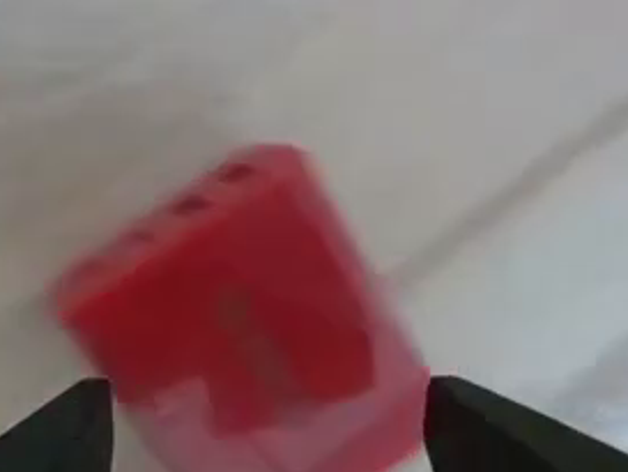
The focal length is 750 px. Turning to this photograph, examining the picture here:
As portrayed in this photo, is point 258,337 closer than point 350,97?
Yes

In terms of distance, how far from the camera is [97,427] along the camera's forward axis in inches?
3.47

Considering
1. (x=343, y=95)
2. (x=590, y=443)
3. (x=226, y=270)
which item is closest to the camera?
(x=590, y=443)

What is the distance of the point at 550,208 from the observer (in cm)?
16.1

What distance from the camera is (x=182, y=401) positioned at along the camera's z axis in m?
0.113

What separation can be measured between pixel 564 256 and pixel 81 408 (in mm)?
111

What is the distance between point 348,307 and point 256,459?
29mm

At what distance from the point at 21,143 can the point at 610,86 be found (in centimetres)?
11.6

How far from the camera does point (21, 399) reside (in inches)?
5.03

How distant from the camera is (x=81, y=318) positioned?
0.107 metres

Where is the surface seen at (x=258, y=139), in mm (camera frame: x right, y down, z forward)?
(-10, -17, 136)

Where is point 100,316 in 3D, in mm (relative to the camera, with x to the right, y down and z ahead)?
(-32, 12, 107)

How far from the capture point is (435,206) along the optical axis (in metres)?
0.152

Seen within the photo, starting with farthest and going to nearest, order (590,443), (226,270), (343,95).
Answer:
(343,95) → (226,270) → (590,443)

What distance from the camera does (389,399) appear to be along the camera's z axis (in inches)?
5.00

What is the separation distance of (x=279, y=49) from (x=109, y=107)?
0.032 m

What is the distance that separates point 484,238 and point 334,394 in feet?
0.171

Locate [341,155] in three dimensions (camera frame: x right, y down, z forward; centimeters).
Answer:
(0.4, -1.5, 14.2)

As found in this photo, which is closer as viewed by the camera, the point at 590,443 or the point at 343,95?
the point at 590,443

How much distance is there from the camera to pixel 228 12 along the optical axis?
0.427 ft

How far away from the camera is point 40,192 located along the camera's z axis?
12.3cm

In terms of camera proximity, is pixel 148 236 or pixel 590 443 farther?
pixel 148 236

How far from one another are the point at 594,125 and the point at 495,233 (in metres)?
0.030
